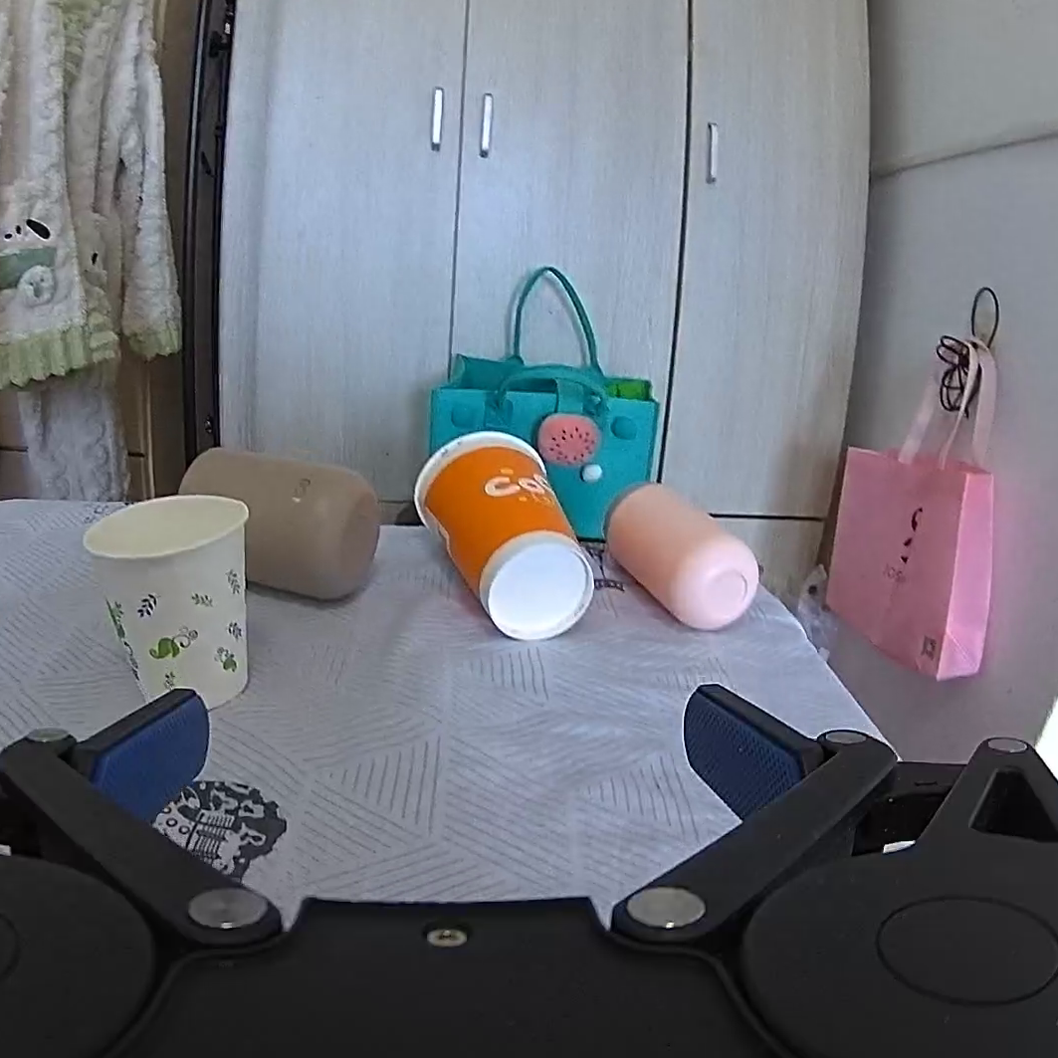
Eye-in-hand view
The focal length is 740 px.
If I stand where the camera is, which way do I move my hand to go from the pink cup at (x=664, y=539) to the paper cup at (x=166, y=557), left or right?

left

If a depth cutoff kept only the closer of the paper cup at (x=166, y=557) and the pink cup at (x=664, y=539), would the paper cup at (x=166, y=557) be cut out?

no

